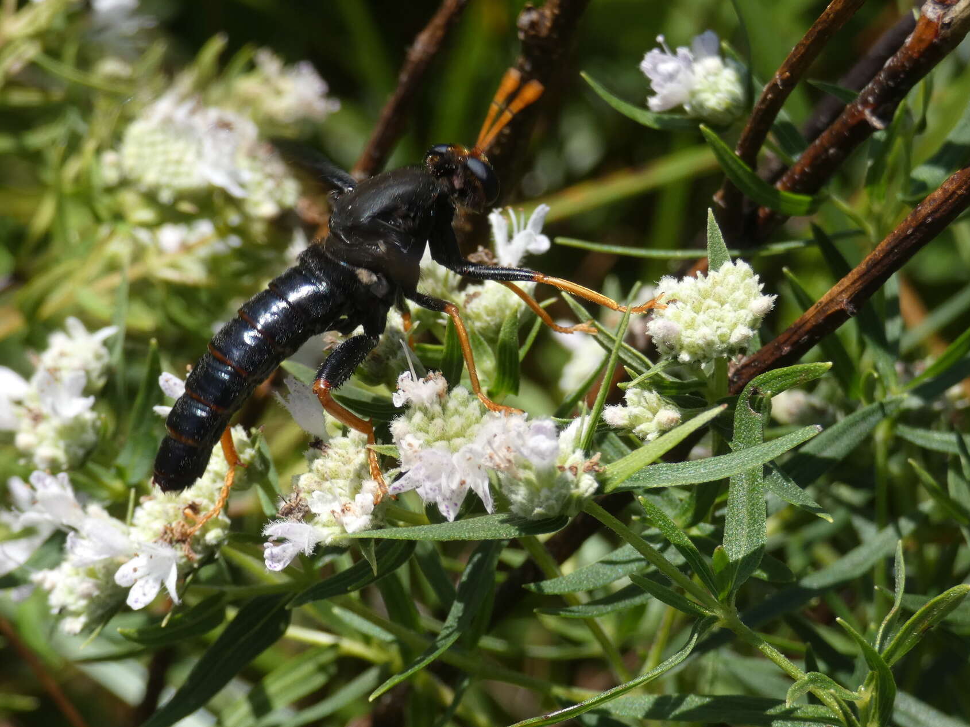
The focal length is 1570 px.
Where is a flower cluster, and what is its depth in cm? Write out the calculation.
Position in the image: (483, 449)
Edges: (393, 424), (593, 487)
Span in the image = √((593 − 393)² + (487 − 424)²) = 210 px
Real span ≈ 1.3 cm
Distance = focal length × real span ÷ span in the image = 1570 × 1.3 ÷ 210 = 9.7 cm
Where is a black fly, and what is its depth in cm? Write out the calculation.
Position in the image: (352, 292)
Edges: (154, 472), (539, 94)
Span in the image = √((539 − 154)² + (472 − 94)²) = 540 px
Real span ≈ 4.0 cm
Distance = focal length × real span ÷ span in the image = 1570 × 4.0 ÷ 540 = 11.6 cm
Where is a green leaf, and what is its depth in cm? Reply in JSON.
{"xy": [605, 694], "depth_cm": 9.3}
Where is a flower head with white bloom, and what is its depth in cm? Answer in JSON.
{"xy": [45, 399], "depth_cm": 11.9}
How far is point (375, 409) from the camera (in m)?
0.107
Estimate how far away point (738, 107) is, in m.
0.115
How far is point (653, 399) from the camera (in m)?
0.099
